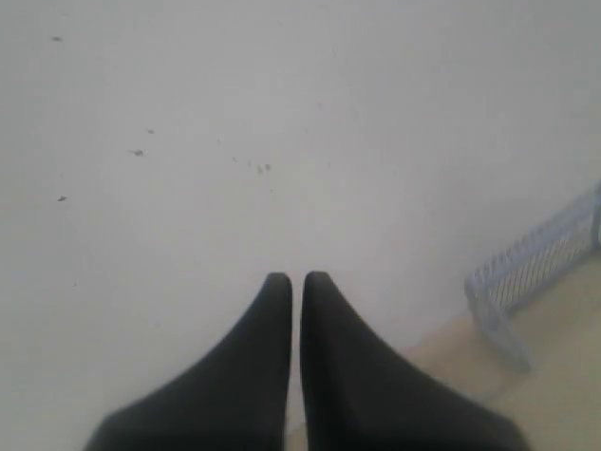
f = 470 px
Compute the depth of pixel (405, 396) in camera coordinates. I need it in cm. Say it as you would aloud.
six centimetres
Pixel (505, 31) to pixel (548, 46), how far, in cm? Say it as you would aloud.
six centimetres
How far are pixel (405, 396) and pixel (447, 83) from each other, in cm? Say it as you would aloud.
fifty-four centimetres
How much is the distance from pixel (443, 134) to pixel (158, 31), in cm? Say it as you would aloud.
thirty-four centimetres
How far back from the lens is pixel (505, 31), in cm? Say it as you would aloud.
fifty-three centimetres
